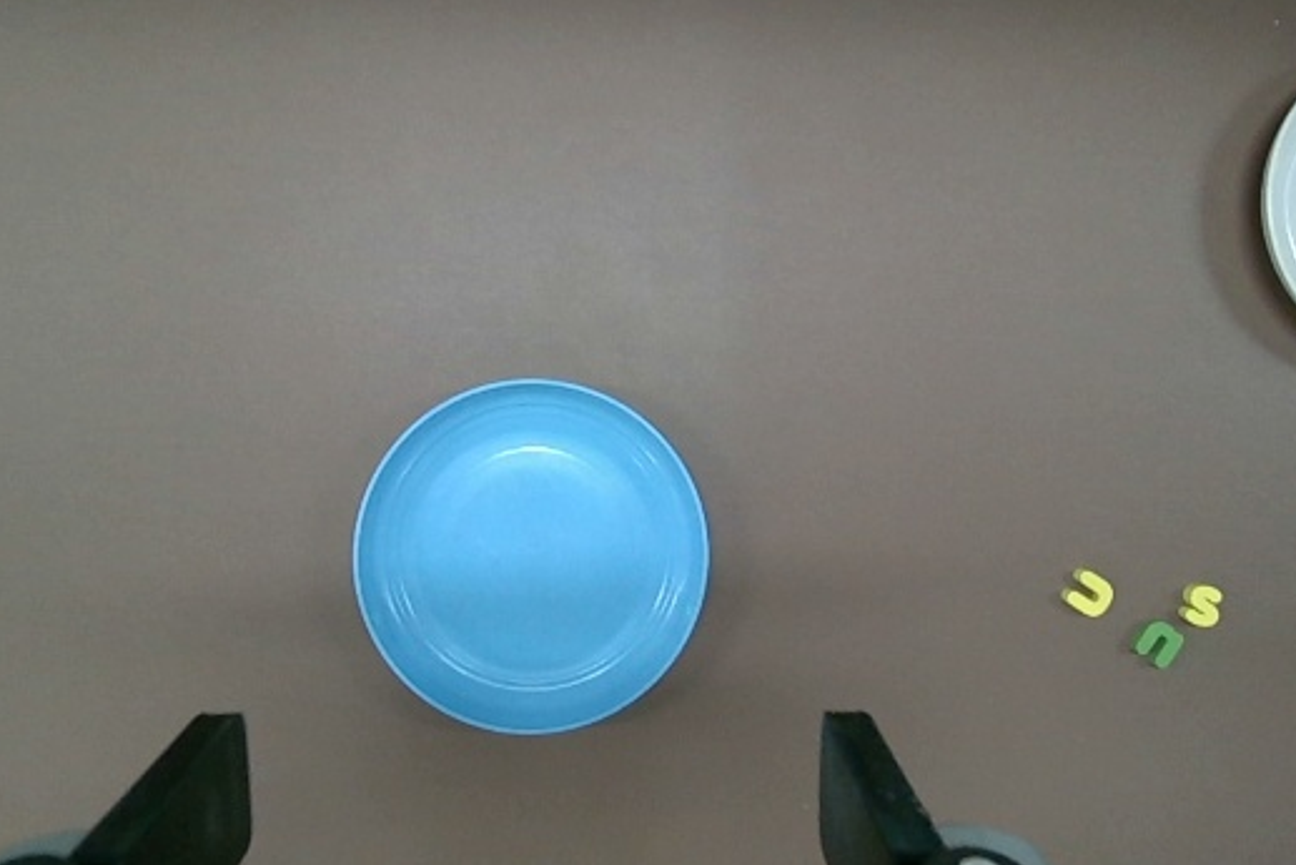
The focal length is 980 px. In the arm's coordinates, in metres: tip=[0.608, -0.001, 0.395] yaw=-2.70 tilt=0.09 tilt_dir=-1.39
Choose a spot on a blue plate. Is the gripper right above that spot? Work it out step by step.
Blue plate: at (532, 535)
Where the gripper would land: (567, 474)
Offset right in the picture ≈ -0.021 m
Offset up in the picture ≈ -0.034 m
Picture right, in the arm's axes = (cos(yaw), sin(yaw)) = (cos(-2.70), sin(-2.70)) = (-0.904, -0.427)
Picture up, in the arm's axes = (-sin(yaw), cos(yaw)) = (0.427, -0.904)
Move = offset right · picture right + offset up · picture up = -0.021 · (-0.904, -0.427) + (-0.034) · (0.427, -0.904) = (0.004, 0.040) m
New position = tip + move = (0.608, -0.001) + (0.004, 0.040) = (0.612, 0.039) m
Distance to move = √(0.004² + 0.040²) = 0.040 m
Lined up (within 0.02 m)? 0.040 ≥ 0.02, so no
